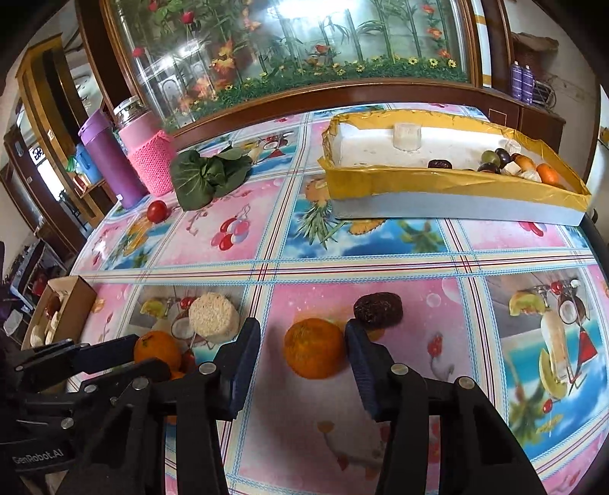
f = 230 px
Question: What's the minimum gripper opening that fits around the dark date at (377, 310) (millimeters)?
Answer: It measures about 20 millimeters.

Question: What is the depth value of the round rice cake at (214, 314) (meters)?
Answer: 0.132 meters.

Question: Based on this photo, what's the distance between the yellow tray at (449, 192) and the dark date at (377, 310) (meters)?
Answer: It comes to 0.101 meters.

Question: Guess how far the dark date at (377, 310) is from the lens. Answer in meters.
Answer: About 0.120 meters from the camera.

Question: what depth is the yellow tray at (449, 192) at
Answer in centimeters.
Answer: Estimated at 13.7 centimeters.

